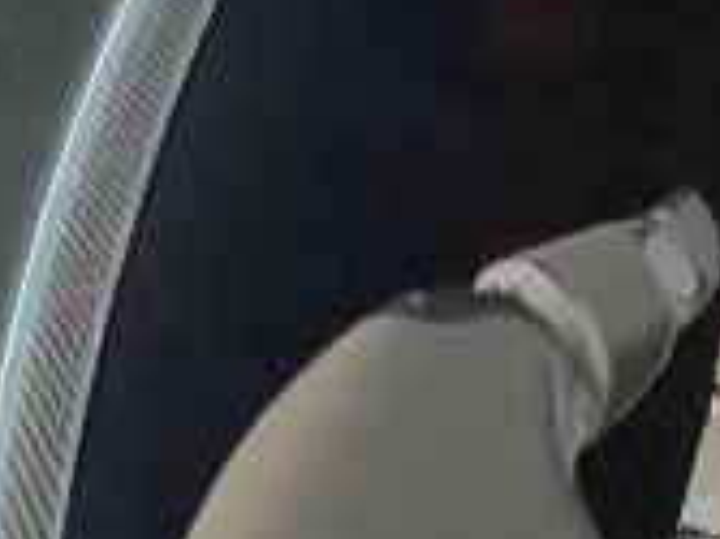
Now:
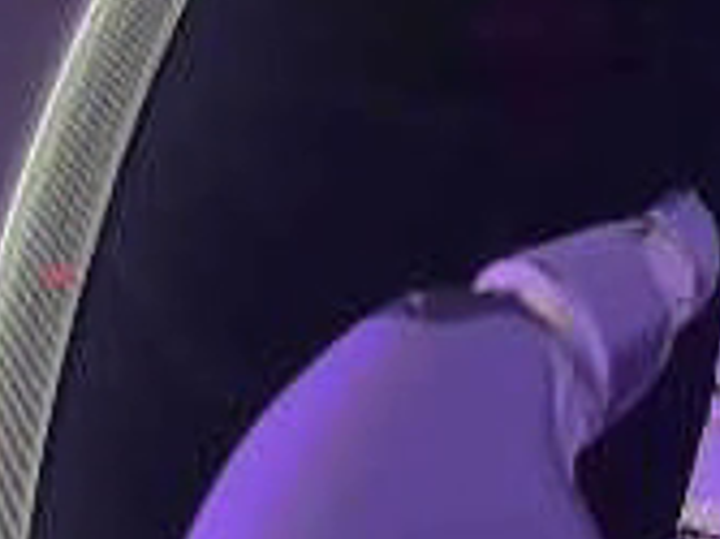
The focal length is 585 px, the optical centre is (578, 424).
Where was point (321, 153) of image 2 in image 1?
[349, 159]
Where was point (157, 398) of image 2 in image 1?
[187, 407]
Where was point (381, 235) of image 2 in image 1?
[412, 240]
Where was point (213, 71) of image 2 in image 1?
[239, 80]
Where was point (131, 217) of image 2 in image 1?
[159, 227]
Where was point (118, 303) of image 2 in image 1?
[147, 313]
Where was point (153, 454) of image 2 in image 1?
[183, 463]
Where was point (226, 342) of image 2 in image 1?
[256, 350]
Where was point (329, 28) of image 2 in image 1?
[355, 34]
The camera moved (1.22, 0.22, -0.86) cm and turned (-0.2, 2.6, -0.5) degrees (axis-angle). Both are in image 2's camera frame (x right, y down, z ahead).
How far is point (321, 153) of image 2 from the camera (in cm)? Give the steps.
Match in image 1: (349, 159)
Lens distortion: too large to triangulate
Depth by eye ≈ 95.4 cm
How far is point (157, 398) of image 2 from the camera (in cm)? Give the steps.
Match in image 1: (187, 407)
Lens distortion: too large to triangulate
Depth by eye ≈ 100.2 cm
